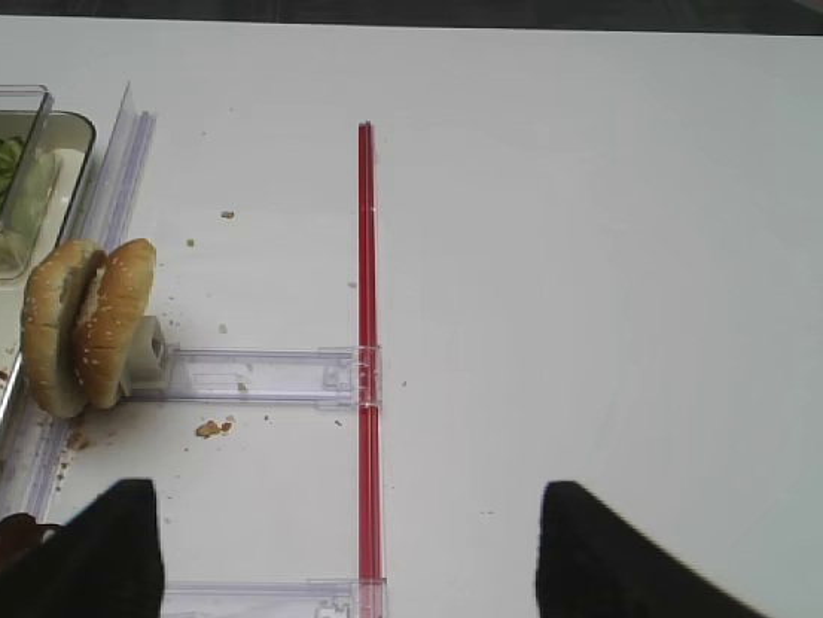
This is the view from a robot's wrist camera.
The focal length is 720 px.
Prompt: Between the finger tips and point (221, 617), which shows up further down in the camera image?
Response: In the camera image, point (221, 617) appears further down.

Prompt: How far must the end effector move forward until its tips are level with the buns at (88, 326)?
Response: About 215 mm along the axis.

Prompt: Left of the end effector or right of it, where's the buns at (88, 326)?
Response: The buns at (88, 326)? left.

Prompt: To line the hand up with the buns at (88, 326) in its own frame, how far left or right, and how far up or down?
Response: Move 119 mm left and 46 mm down.

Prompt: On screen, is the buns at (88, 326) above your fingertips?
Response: Yes.

